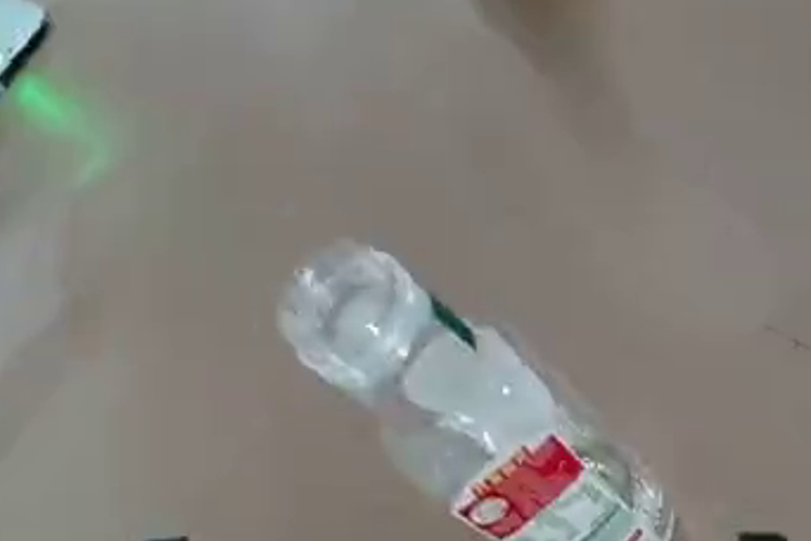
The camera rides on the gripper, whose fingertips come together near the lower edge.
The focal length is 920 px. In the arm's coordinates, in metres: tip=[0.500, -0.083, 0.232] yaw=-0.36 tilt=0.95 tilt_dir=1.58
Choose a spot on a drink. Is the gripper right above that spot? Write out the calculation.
Drink: at (477, 423)
Spot straight below the gripper: below the image
Error right in the image ≈ -0.057 m
Error up in the image ≈ 0.088 m
Image right, in the arm's axes = (cos(yaw), sin(yaw)) = (cos(-0.36), sin(-0.36)) = (0.936, -0.352)
Image up, in the arm's axes = (-sin(yaw), cos(yaw)) = (0.352, 0.936)
Move = error right × image right + error up × image up = -0.057 × (0.936, -0.352) + 0.088 × (0.352, 0.936) = (-0.022, 0.102) m
New position = tip + move = (0.500, -0.083) + (-0.022, 0.102) = (0.478, 0.019) m
Distance to move = √((-0.022)² + 0.102²) = 0.104 m
Lined up (within 0.02 m)? 0.104 ≥ 0.02, so no
